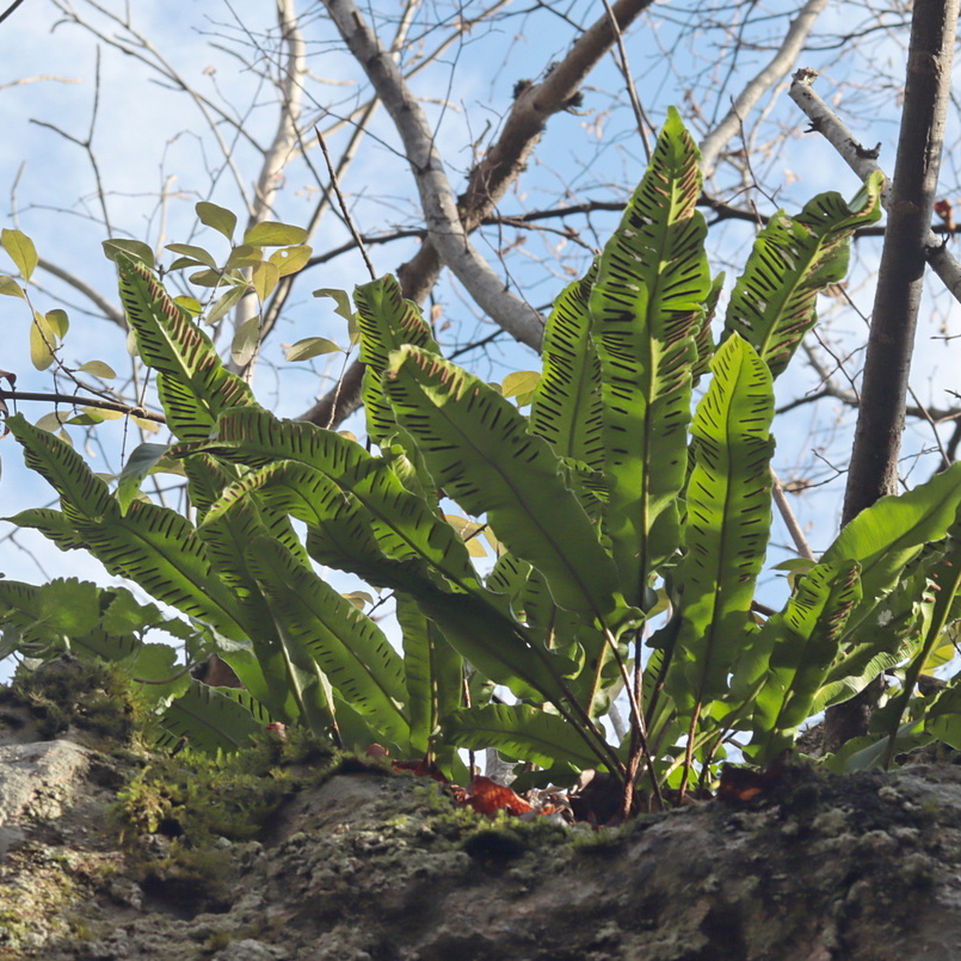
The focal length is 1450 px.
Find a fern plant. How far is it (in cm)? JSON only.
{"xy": [564, 522], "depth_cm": 92.1}
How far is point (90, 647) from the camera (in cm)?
114.8
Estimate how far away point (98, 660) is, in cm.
111.7
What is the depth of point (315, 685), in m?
1.06
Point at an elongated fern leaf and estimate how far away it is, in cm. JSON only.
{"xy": [651, 356], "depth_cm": 90.9}
